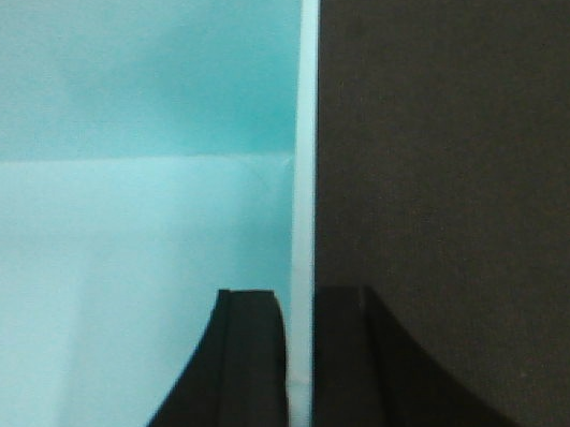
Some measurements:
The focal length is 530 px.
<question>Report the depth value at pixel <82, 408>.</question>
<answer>21.0 cm</answer>
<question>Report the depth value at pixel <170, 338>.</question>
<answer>21.6 cm</answer>
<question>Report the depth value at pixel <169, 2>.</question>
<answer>18.2 cm</answer>
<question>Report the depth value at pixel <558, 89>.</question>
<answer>35.3 cm</answer>
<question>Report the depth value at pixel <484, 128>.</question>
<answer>35.1 cm</answer>
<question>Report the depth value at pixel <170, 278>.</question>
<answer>21.9 cm</answer>
